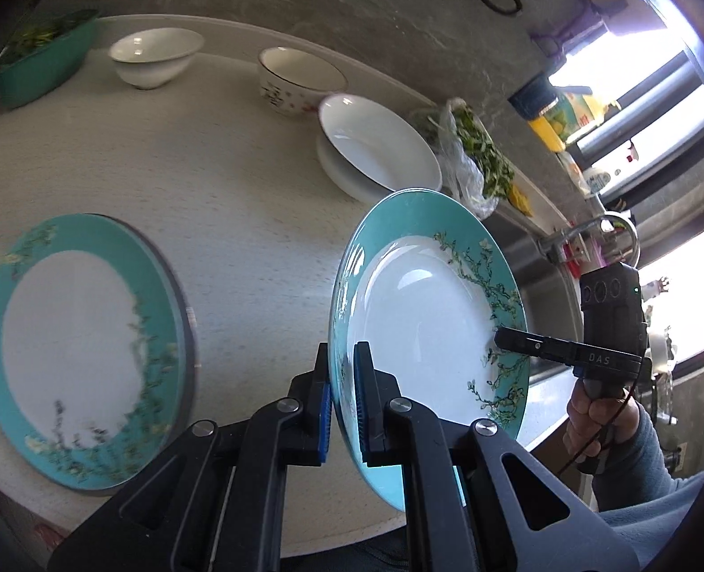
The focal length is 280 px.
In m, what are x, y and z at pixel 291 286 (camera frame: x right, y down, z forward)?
(-0.050, 0.000, 0.226)

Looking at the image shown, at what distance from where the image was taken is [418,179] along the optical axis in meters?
0.31

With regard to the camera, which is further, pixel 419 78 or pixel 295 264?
pixel 419 78

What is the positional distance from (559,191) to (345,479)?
1029 mm

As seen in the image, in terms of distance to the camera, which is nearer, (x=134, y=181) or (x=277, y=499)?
(x=277, y=499)

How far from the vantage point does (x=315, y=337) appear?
220 millimetres

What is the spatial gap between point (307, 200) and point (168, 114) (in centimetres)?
20.7

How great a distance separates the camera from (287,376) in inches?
7.76

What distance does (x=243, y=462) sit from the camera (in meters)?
0.05

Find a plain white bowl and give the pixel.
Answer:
(154, 57)

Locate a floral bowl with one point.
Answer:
[299, 82]

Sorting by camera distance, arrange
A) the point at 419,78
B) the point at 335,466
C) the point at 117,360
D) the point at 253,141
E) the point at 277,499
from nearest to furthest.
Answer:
the point at 277,499 < the point at 117,360 < the point at 335,466 < the point at 253,141 < the point at 419,78

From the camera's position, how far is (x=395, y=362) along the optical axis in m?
0.16

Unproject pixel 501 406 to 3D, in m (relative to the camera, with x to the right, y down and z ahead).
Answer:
(0.121, 0.097, 0.186)

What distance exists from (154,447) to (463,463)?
7.26 inches

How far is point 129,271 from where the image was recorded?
15.7 cm

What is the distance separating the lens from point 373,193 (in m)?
0.28

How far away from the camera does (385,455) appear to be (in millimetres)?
68

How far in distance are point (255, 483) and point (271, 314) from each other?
16.7 centimetres
